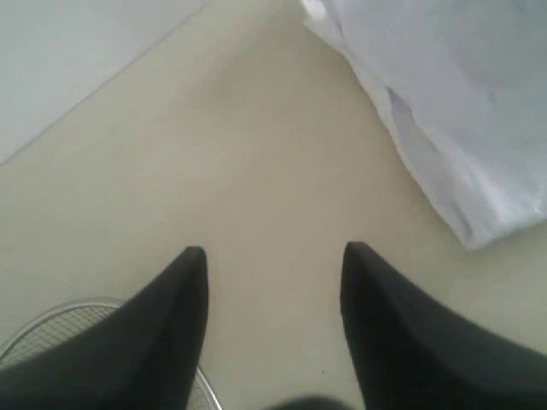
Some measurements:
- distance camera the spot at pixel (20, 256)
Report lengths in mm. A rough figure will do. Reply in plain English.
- Depth: 402 mm.
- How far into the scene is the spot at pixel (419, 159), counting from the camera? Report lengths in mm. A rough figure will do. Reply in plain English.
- Around 357 mm.
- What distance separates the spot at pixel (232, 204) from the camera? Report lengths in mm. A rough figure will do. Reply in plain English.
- The spot at pixel (232, 204) sits about 377 mm away.
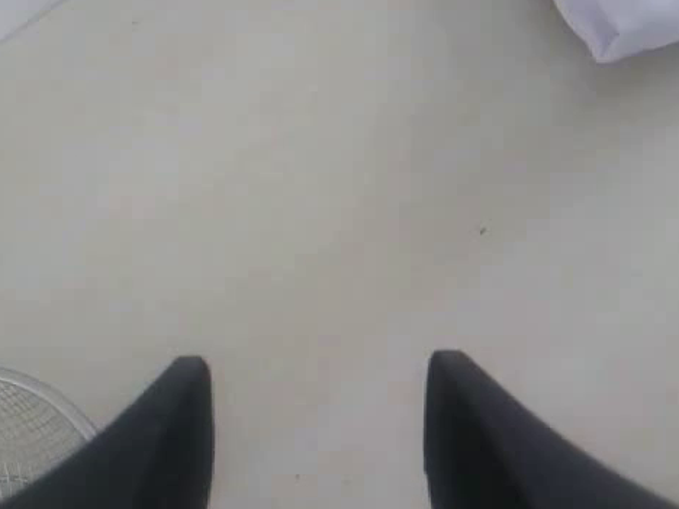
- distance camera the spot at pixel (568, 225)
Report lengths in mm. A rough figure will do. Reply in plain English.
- Depth: 411 mm.
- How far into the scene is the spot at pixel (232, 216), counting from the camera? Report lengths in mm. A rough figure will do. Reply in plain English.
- Around 429 mm.
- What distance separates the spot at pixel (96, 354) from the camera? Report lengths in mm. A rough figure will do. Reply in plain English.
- The spot at pixel (96, 354) sits about 403 mm away.
